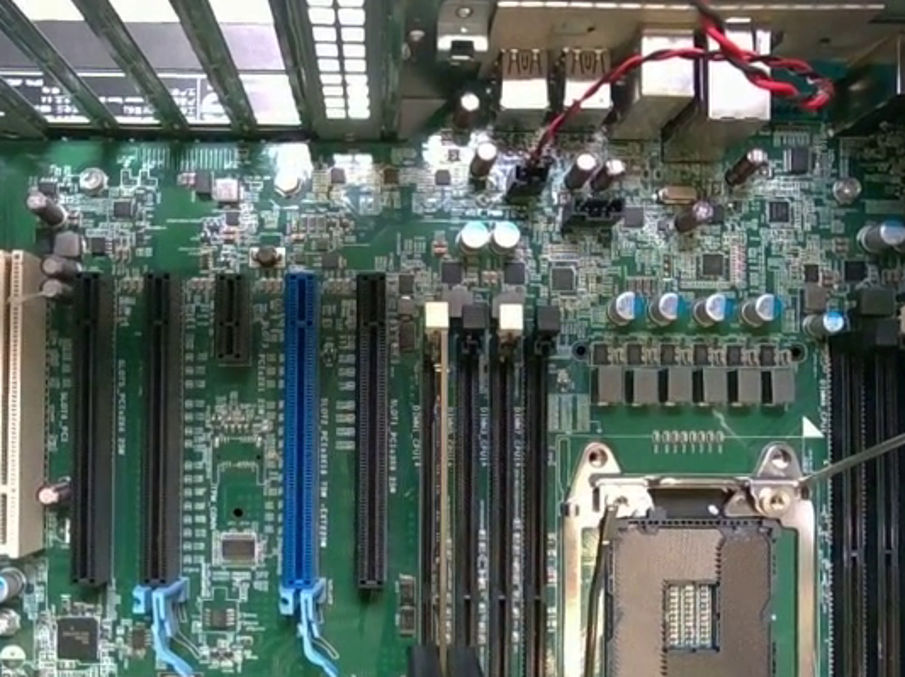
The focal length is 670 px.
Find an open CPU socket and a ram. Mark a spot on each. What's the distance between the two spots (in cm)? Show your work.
Open CPU socket: at (693, 613), depth ≈ 20.0 cm
Ram: at (442, 511), depth ≈ 19.6 cm
Gap across the image ≈ 8.3 cm
Depth gap = 20.0 - 19.6 = 0.4 cm
Straight-line distance = sqrt(gap across the image^2 + depth gap^2) = sqrt(8.3^2 + 0.4^2) = 8.3 cm
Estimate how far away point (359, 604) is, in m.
0.200
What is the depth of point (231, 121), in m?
0.193
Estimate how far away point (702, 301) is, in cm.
19.9
